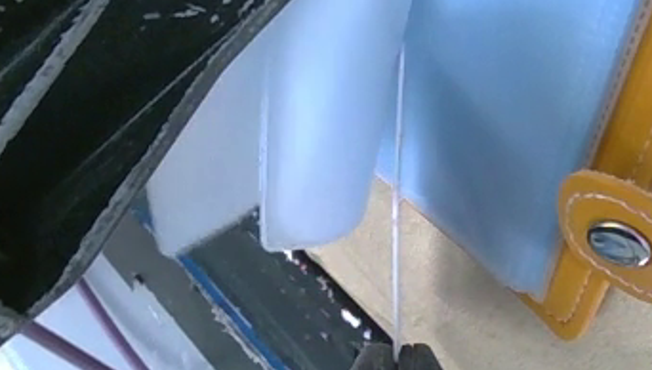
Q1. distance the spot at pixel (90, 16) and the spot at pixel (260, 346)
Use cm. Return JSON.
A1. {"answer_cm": 20.6}

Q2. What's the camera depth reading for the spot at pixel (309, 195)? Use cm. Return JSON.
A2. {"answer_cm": 17.4}

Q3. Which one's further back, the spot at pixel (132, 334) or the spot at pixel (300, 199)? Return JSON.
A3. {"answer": "spot at pixel (132, 334)"}

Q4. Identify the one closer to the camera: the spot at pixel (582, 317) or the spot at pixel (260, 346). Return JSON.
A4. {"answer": "spot at pixel (582, 317)"}

